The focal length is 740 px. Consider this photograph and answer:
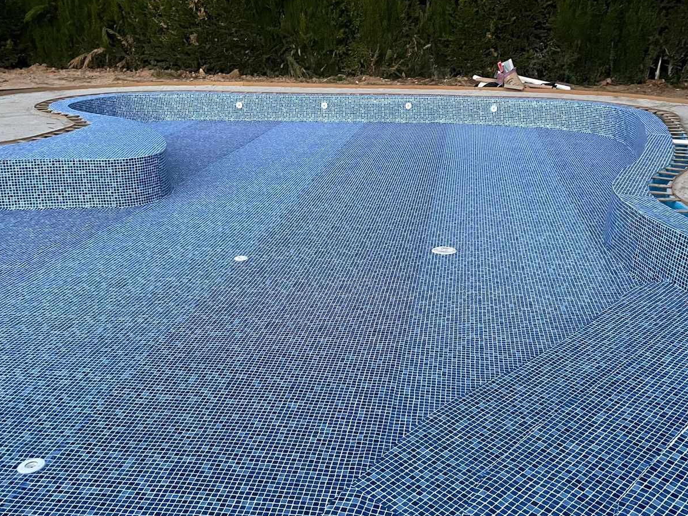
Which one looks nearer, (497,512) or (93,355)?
(497,512)

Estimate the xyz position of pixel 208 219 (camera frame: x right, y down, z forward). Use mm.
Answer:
(-1012, -289, 5617)

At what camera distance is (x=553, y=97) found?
10059 millimetres

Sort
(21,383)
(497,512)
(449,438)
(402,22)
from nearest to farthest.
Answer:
(497,512) → (449,438) → (21,383) → (402,22)

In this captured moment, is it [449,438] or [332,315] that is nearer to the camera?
[449,438]

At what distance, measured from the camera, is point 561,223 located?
5.35 metres

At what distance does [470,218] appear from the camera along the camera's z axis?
5.50 m

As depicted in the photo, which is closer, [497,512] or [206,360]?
[497,512]

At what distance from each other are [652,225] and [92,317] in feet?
10.1

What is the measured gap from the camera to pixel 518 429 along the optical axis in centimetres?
259

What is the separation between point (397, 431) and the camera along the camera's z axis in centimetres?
273

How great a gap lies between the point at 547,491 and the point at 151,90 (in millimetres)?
9752

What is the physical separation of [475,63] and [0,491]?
11.5m

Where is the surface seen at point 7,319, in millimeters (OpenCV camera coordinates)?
(-1688, 311, 3807)

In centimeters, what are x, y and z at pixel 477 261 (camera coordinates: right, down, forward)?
(83, 2, 459)

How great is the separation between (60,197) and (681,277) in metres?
4.59

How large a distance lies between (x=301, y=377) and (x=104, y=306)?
139cm

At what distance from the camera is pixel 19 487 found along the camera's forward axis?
2.47 metres

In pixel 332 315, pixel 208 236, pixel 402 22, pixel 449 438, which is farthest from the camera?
pixel 402 22

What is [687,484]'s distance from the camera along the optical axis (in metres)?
2.19

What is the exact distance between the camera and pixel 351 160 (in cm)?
761

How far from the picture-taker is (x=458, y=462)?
2.45 m

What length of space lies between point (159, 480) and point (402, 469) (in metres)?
0.81
